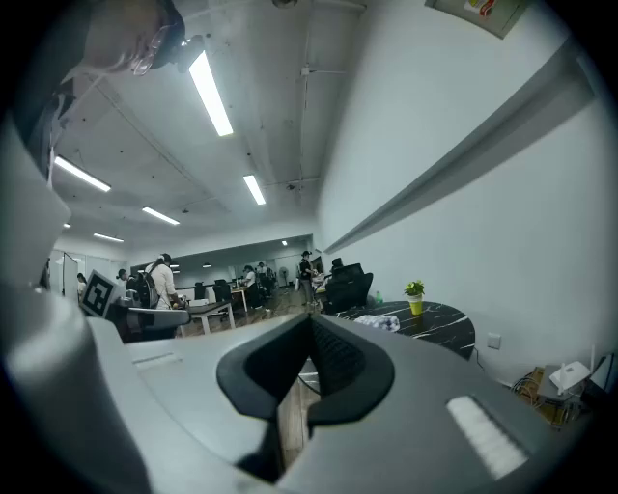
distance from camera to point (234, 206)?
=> 13.3 feet
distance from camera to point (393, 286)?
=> 4.7 feet
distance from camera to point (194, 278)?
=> 14.5 feet
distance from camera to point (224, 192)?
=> 10.7 feet
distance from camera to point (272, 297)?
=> 16.9 feet
